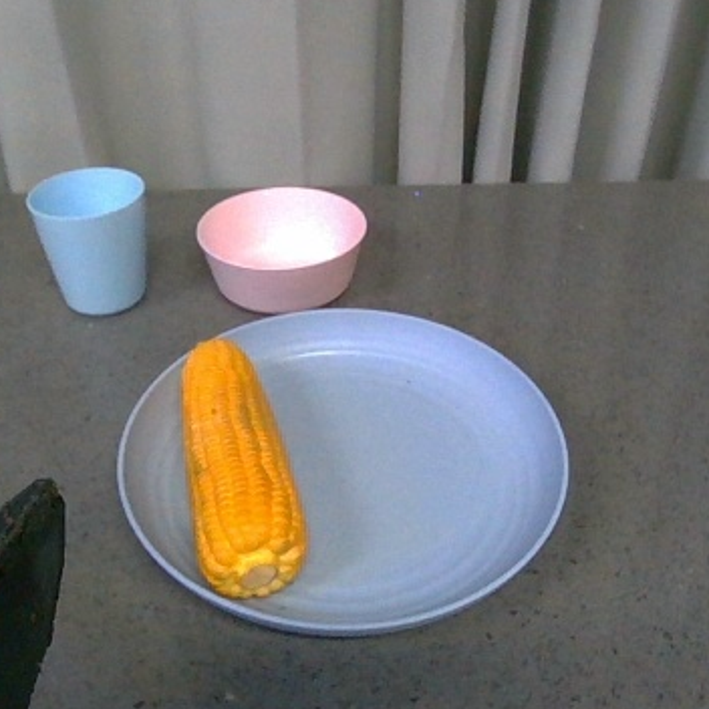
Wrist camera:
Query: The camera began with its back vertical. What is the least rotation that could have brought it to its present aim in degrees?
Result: 36°.
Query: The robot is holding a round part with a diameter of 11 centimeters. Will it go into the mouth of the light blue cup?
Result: No.
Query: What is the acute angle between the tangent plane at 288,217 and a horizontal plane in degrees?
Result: 56°.
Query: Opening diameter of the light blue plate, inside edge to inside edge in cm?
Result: 20 centimeters.
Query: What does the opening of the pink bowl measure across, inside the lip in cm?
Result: 11 centimeters.
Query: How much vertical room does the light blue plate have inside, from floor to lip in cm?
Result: 2 centimeters.
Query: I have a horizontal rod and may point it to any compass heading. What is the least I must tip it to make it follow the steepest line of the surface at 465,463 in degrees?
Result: 4°.
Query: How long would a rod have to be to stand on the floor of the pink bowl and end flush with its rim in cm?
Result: 4 centimeters.
